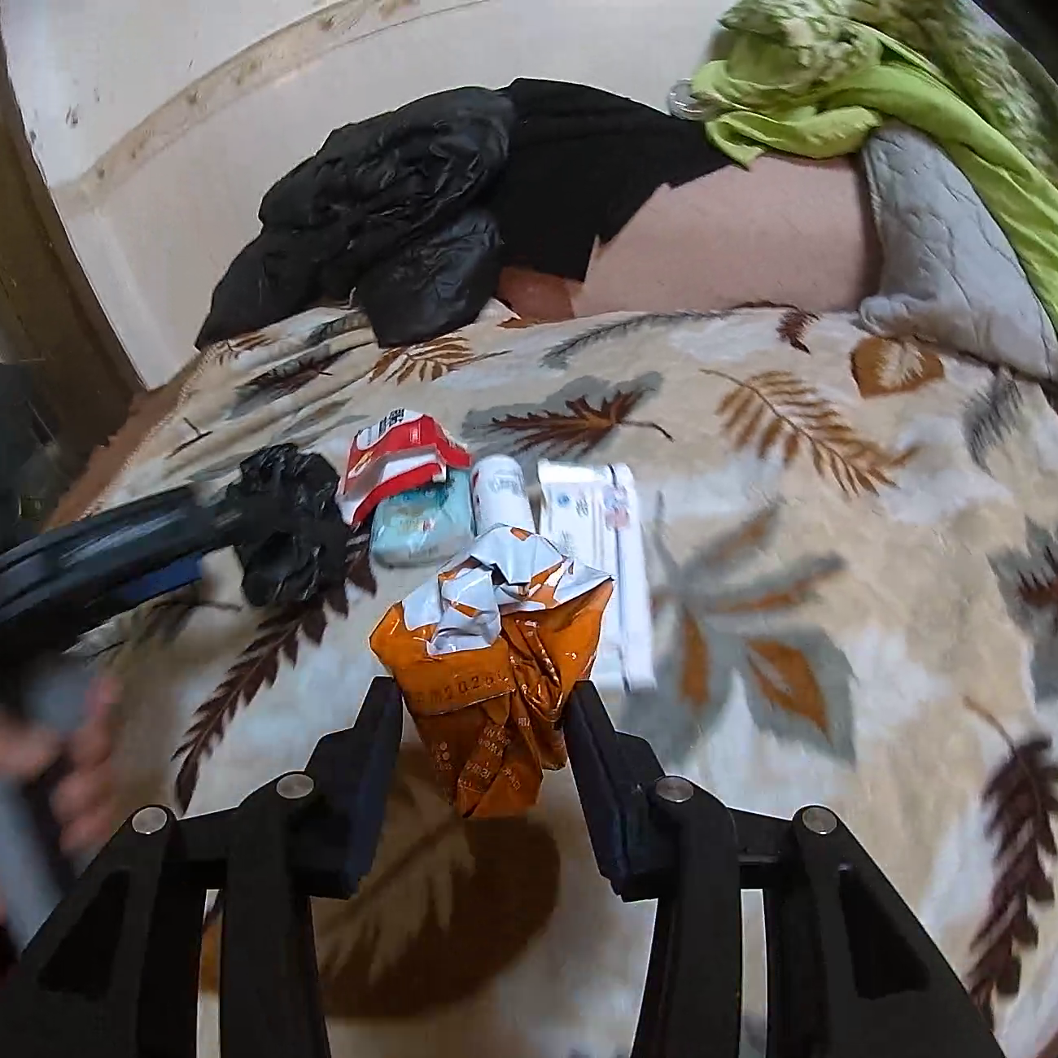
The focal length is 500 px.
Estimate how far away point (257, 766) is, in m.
0.201
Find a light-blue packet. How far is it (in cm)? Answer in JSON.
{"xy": [419, 521], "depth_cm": 26.3}
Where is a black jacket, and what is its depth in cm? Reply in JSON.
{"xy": [399, 212], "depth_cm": 45.0}
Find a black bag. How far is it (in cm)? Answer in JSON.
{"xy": [289, 521], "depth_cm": 22.2}
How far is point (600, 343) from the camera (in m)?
0.418
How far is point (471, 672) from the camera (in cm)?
11.7
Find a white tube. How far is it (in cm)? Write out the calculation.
Position in the image: (504, 496)
Opposite edges: (471, 497), (525, 492)
Apparent size = √((525 − 471)² + (497 − 492)²) = 54 px
Actual size ≈ 2.8 cm
Distance from the camera = focal length × actual size / apparent size = 500 × 2.8 / 54 = 25.9 cm
